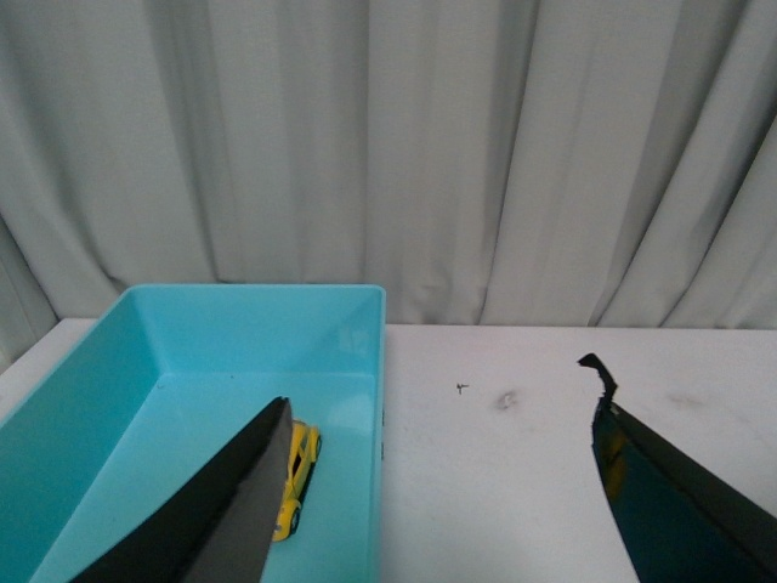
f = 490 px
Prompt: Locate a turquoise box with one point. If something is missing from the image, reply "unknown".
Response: (352, 310)

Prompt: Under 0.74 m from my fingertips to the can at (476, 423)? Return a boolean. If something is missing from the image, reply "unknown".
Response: unknown

